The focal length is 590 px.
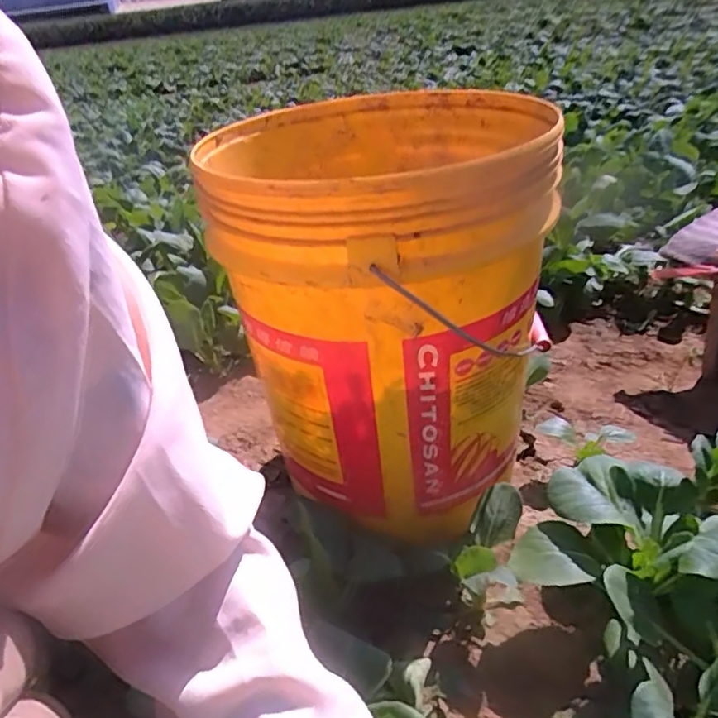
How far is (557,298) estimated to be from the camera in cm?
91.9

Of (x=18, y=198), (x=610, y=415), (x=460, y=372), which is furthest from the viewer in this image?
(x=610, y=415)

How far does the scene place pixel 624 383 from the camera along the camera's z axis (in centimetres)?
77.0

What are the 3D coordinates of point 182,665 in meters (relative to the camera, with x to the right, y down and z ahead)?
(-0.080, 0.139, 0.267)

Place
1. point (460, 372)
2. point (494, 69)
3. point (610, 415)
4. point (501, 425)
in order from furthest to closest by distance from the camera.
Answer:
point (494, 69) → point (610, 415) → point (501, 425) → point (460, 372)

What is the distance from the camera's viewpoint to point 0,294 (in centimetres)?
16.5

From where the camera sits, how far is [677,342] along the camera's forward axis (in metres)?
0.854

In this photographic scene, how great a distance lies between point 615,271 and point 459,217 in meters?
0.672

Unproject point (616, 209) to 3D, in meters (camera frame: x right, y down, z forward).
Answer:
(0.469, -0.272, 1.066)

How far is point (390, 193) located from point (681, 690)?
0.397 m

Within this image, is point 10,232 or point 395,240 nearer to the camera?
point 10,232

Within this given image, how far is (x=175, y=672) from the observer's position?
26.7 cm

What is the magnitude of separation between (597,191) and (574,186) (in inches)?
2.68

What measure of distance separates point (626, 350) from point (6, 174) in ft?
2.746

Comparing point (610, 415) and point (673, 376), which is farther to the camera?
point (673, 376)

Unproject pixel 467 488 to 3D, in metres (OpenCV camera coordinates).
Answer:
(0.101, 0.120, 0.542)

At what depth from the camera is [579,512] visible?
45.1 centimetres

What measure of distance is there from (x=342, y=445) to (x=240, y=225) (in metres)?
0.204

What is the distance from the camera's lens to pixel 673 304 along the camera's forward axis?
3.185ft

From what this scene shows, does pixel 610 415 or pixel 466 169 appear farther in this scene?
pixel 610 415

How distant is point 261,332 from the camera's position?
0.473 meters

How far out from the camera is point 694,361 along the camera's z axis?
0.809 m

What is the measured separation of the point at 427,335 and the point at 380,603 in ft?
0.789
